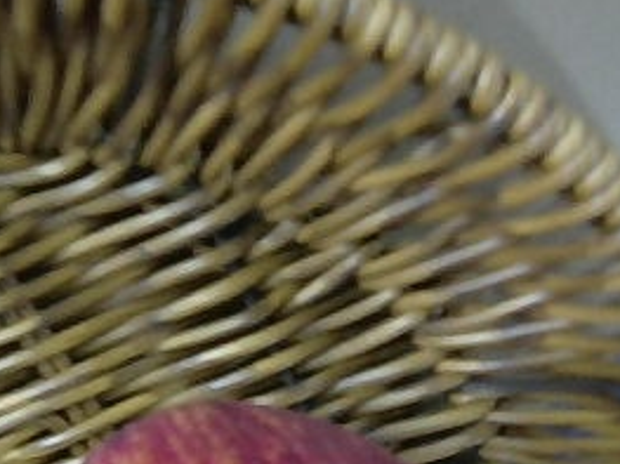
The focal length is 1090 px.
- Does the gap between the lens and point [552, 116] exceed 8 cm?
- Yes
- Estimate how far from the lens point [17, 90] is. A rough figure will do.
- About 18 cm
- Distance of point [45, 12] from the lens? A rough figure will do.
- About 17 cm
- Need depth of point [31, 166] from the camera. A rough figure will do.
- About 19 cm
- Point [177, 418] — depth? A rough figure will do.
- About 14 cm
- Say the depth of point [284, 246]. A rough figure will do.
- About 20 cm
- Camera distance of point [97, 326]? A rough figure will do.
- About 20 cm
